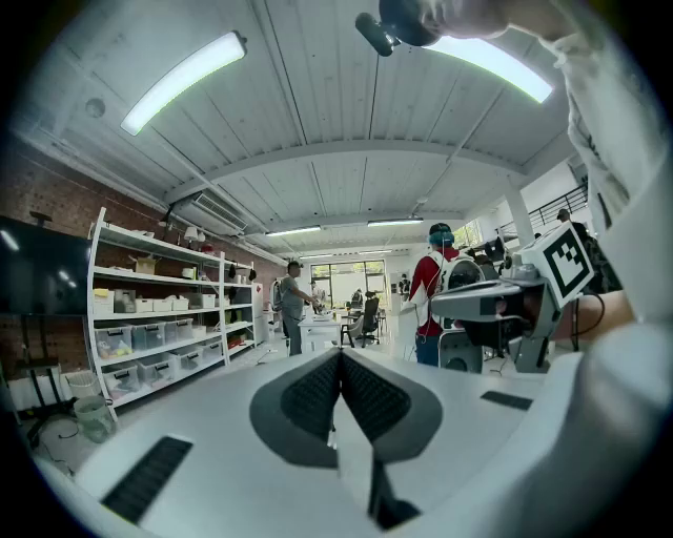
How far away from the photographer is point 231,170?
1.60 meters

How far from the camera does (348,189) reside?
8.340 ft

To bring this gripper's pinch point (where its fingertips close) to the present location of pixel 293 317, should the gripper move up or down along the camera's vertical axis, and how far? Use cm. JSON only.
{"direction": "down", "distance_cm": 68.3}

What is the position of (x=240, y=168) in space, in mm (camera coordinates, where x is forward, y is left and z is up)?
(1590, 1186, 1259)

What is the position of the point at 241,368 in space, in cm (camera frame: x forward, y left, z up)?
(214.6, 156.8, -163.9)

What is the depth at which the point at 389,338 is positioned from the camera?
11.224 feet

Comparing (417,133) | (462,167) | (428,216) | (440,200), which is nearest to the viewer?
(417,133)

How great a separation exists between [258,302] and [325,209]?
9.040 feet

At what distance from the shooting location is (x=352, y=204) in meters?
3.00

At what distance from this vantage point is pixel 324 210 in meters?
3.20

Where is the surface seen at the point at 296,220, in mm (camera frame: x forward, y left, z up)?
(3501, 921, 1151)

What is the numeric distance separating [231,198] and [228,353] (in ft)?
9.19

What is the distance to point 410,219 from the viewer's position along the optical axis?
9.678 ft

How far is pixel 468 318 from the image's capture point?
0.13 m

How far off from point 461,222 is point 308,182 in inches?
147.67

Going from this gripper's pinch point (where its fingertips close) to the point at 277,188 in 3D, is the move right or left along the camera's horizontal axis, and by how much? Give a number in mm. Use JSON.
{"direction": "left", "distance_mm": 974}

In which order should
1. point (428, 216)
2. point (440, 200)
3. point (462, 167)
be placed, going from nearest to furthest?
point (462, 167), point (440, 200), point (428, 216)

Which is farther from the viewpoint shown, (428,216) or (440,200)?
(428,216)

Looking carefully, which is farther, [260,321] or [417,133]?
[260,321]

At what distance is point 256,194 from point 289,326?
2281 millimetres

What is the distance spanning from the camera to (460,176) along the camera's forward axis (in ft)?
6.50

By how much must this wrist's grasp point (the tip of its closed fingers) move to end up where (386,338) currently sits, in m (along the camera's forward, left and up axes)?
(3.362, -1.187, -1.585)

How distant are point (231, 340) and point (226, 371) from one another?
886 mm

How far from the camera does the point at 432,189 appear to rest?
2.42m

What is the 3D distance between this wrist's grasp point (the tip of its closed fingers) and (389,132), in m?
2.16

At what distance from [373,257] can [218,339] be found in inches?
172.15

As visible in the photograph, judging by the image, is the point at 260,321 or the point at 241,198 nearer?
the point at 241,198
